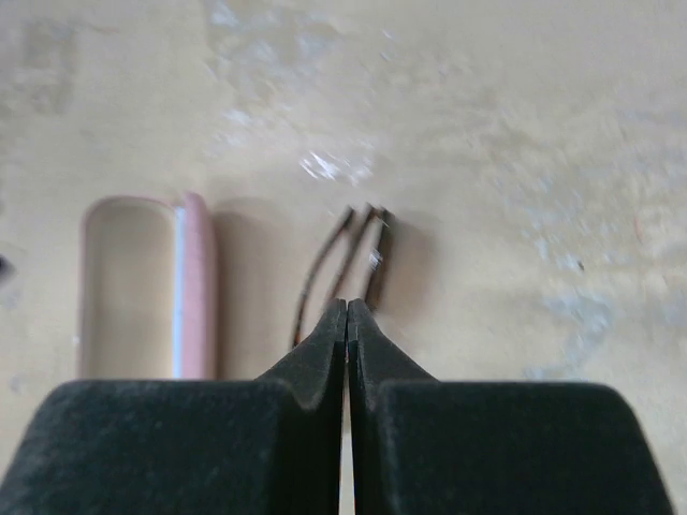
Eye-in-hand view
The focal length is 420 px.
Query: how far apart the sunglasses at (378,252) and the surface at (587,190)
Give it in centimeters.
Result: 10.9 cm
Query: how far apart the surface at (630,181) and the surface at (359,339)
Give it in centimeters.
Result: 16.7 cm
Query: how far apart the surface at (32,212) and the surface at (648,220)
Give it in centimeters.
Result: 43.5 cm
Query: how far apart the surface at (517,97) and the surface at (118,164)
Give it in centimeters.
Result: 27.9 cm
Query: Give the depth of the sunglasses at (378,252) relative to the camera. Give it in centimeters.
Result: 23.9 cm
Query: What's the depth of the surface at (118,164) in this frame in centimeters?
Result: 31.4 cm
